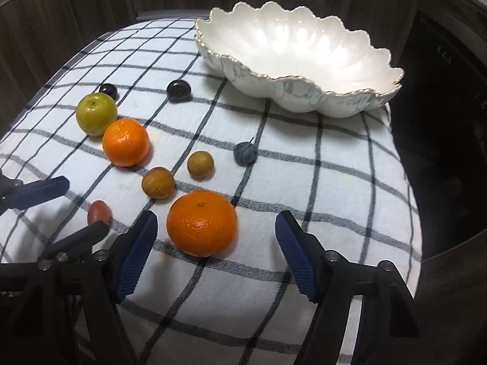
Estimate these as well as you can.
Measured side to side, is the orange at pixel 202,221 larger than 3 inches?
nope

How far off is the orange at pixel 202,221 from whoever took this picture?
about 4.7 inches

